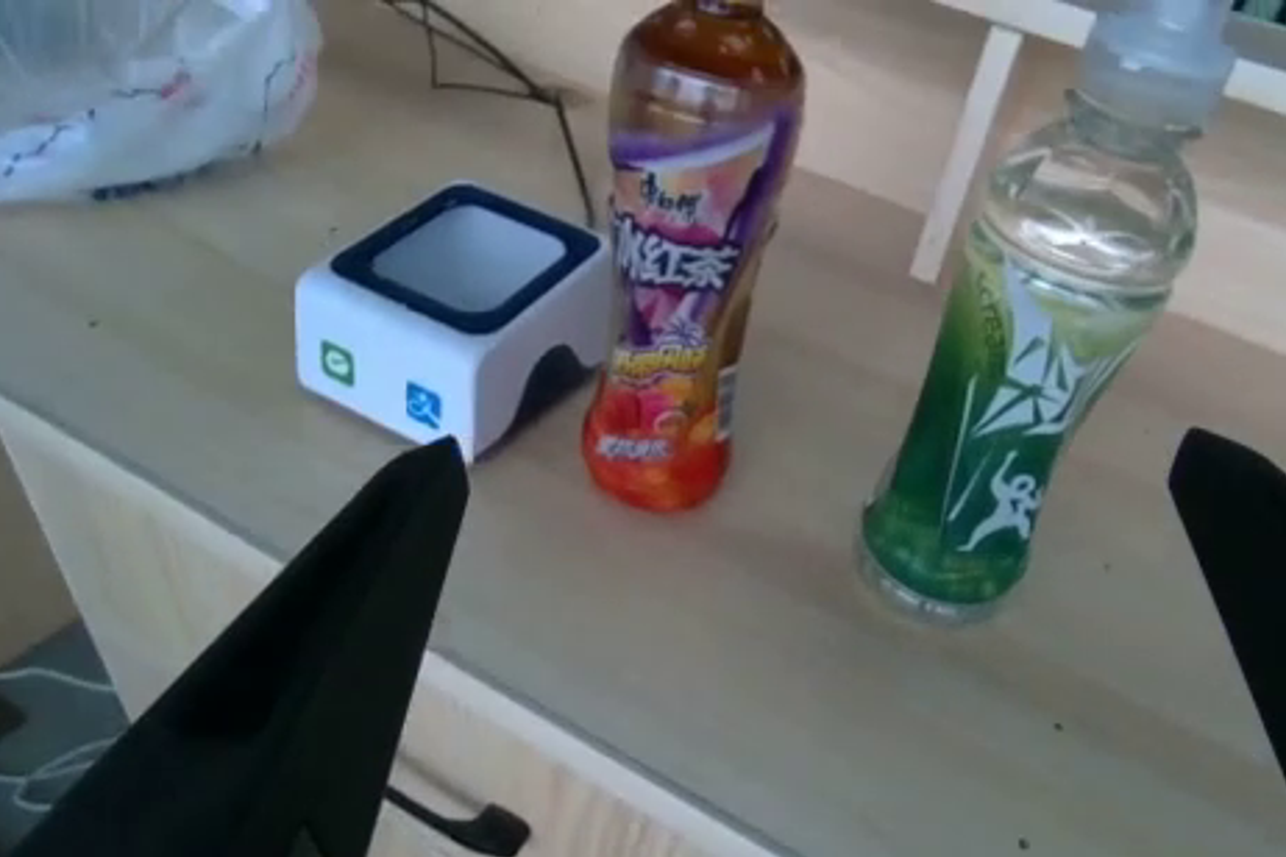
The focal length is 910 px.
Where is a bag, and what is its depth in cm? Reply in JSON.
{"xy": [48, 137], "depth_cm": 47.0}
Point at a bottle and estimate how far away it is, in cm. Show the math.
Position in the image: (1081, 237)
Endpoints: (964, 251), (1136, 342)
Apparent size = sqrt((1136 - 964)^2 + (342 - 251)^2) = 195 px
True size: about 5.6 cm
Distance = focal length * true size / apparent size = 910 * 5.6 / 195 = 26.1 cm
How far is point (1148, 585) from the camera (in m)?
0.40
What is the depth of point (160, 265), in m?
0.47
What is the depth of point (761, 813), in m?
0.30
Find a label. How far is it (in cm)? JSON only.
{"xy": [697, 190], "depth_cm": 28.4}
